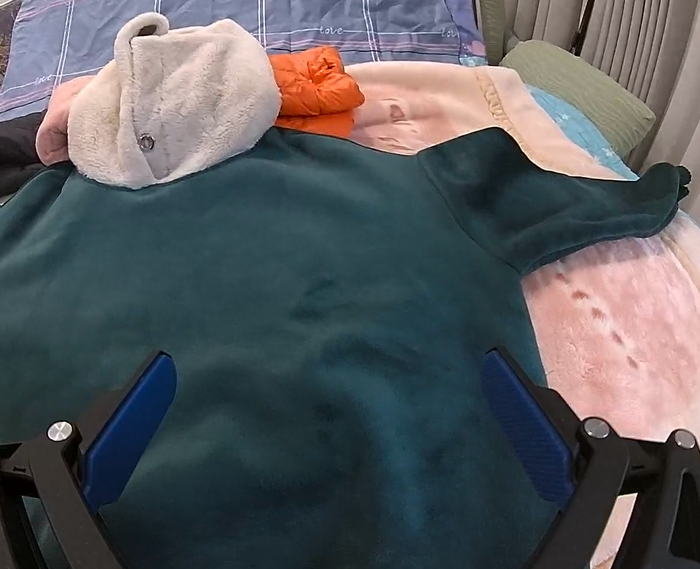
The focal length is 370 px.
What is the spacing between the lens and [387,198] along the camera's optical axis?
301 millimetres

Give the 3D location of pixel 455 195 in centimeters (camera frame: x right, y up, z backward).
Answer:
(8.9, 7.3, -29.1)

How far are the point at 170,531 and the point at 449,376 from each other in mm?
170

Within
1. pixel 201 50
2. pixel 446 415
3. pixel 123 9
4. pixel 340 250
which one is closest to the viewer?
pixel 446 415

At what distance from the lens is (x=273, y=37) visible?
0.79 metres

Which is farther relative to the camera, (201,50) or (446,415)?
(201,50)

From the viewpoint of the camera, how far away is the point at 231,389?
18.8cm

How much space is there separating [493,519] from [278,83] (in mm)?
432

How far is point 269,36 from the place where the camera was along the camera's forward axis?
31.02 inches

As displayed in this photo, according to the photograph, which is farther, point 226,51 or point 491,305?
point 226,51

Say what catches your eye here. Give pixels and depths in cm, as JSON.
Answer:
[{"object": "large dark teal fleece sweatshirt", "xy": [241, 288], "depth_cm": 24.2}, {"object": "pink blanket", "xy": [634, 324], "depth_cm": 22.1}, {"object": "orange puffer", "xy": [319, 92], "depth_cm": 38.3}, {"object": "cream fleece jacket", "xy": [176, 110], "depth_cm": 29.0}]

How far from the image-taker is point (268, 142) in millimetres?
345

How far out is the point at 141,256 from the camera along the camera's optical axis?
254 mm

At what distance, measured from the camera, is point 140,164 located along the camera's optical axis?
0.944ft

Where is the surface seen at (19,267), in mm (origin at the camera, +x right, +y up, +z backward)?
(-304, 6, -237)

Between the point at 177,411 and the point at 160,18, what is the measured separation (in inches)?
16.35

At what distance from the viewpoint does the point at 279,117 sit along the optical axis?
38.8 cm

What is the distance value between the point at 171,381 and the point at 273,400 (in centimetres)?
8.2
